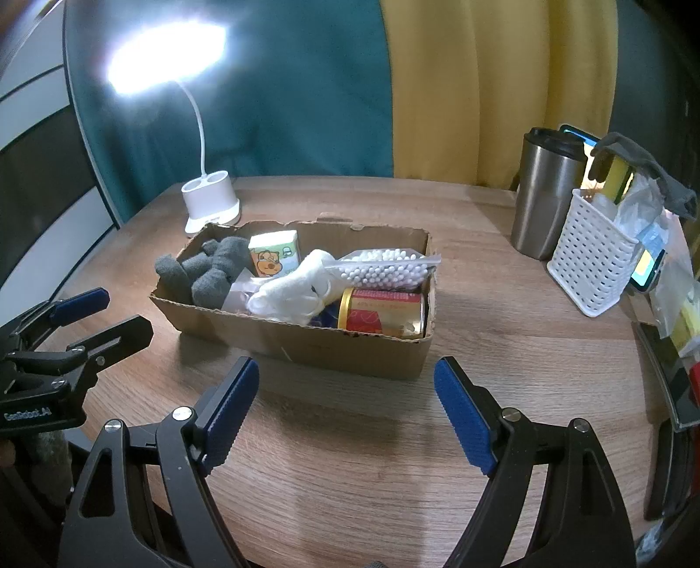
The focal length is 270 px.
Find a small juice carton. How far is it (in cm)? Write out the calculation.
Position in the image: (275, 260)
Edges: (251, 258), (298, 251)
Size in the image = √((298 − 251)² + (258 − 251)²) = 48 px
True size ≈ 4.7 cm
Depth = focal length × true size ÷ size in the image = 270 × 4.7 ÷ 48 = 26.4 cm
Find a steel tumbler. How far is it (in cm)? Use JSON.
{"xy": [546, 197], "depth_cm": 23.9}
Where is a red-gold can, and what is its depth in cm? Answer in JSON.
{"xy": [385, 312], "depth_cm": 19.1}
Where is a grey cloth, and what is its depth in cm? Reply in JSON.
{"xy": [205, 271], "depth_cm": 25.9}
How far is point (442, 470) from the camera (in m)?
0.15
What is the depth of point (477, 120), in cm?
35.1
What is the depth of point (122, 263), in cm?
37.8
